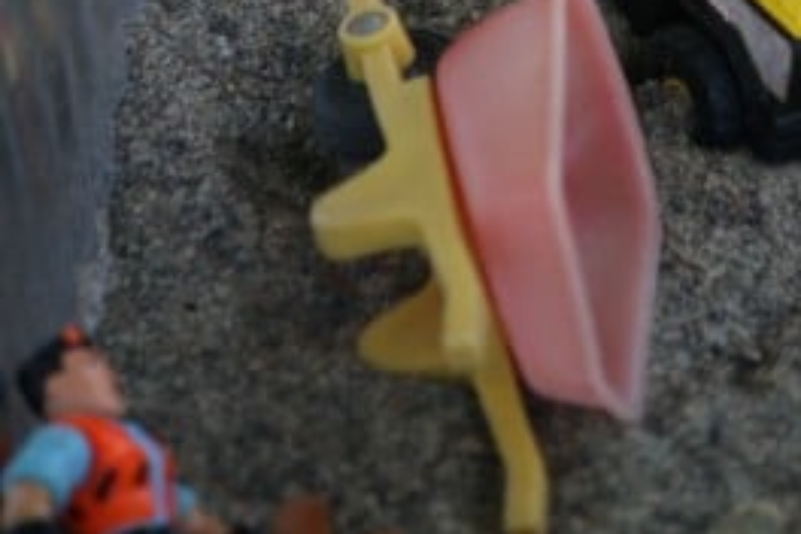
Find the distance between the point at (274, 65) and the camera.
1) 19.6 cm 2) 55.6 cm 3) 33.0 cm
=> 2
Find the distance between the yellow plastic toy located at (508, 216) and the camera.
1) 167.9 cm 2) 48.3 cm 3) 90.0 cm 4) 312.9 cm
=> 2
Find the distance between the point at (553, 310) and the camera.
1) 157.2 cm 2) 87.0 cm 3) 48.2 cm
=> 3
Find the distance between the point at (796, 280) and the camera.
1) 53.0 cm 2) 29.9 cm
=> 1
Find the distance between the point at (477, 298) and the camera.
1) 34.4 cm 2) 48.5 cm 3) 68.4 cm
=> 2
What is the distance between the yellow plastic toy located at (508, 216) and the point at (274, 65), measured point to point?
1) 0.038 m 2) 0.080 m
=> 2
